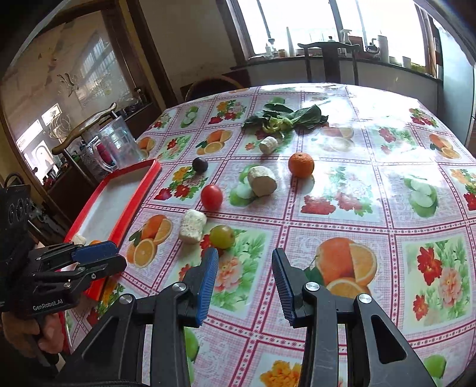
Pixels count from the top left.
Suppose the red tomato at <212, 195> leans over sideways onto the orange at <300, 164>. Which side of the red tomato at <212, 195> should be propped, right or left, camera's view?
Right
Which arrow key, right or left, moves a cursor on this image from the orange at <300, 164> toward the green fruit at <222, 235>?
Left
